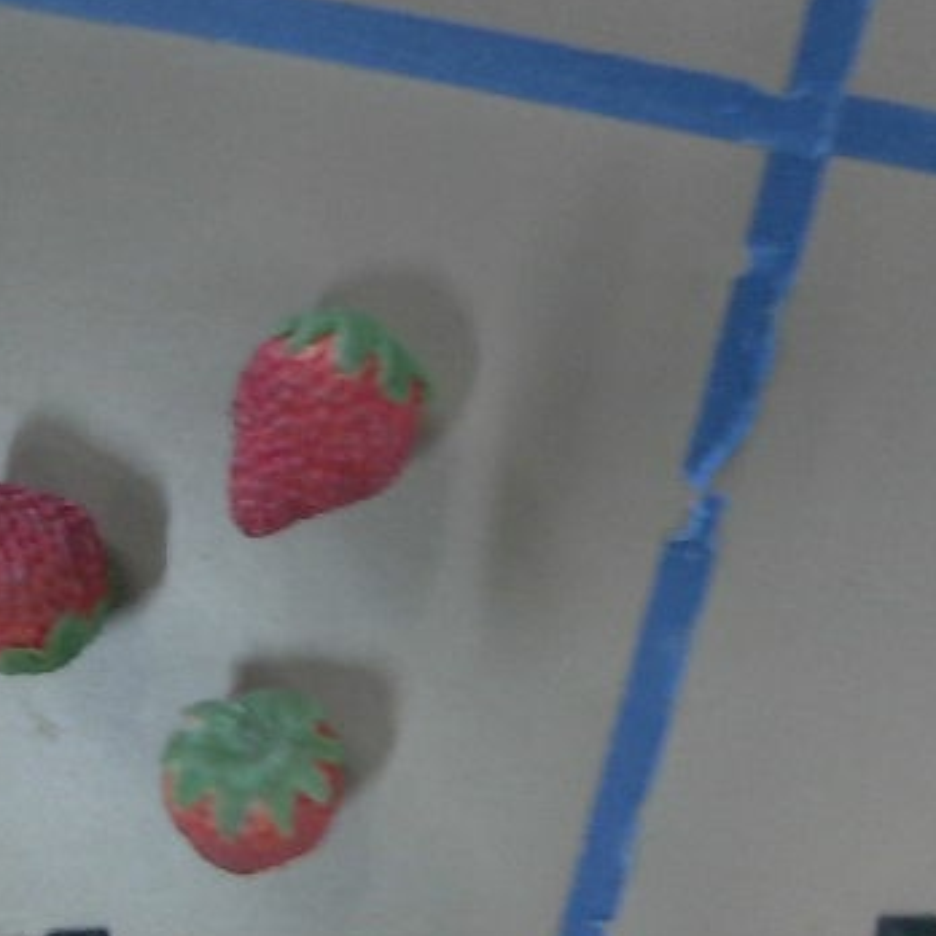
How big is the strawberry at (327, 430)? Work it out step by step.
Physical size: about 3.2 cm
Edge pixels: (324, 512), (333, 311)
Size in the image = sqrt((333 - 324)^2 + (512 - 311)^2) = 201 px
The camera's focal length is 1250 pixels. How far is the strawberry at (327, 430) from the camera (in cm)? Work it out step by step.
Depth = focal length * physical size / size in the image = 1250 * 3.2 / 201 = 19.9 cm
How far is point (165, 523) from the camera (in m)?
0.229
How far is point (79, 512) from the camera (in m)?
0.216
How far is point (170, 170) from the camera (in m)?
0.217
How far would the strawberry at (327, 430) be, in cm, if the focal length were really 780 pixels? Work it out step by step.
Depth = focal length * physical size / size in the image = 780 * 3.2 / 201 = 12.4 cm
